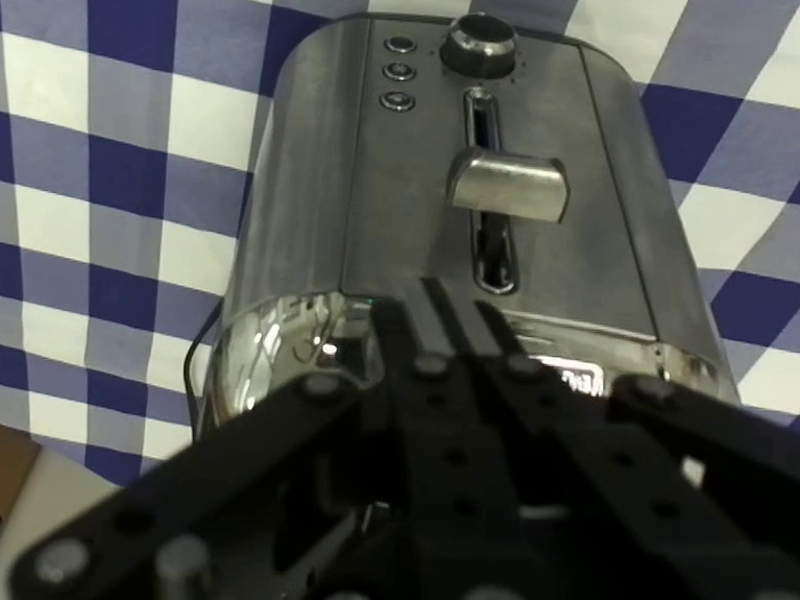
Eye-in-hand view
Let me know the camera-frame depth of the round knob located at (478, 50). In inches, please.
About 10.4 inches from the camera.

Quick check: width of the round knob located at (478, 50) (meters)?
About 0.025 meters.

